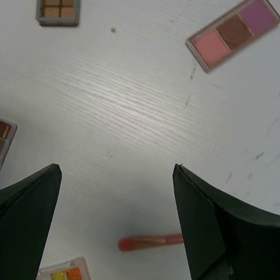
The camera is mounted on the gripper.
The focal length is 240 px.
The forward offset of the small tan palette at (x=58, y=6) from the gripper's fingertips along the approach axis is 0.24 m.
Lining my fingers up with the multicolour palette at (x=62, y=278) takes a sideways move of 0.07 m to the left.
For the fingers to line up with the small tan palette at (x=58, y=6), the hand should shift 0.08 m to the left.
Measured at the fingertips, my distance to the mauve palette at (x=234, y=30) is 0.24 m.
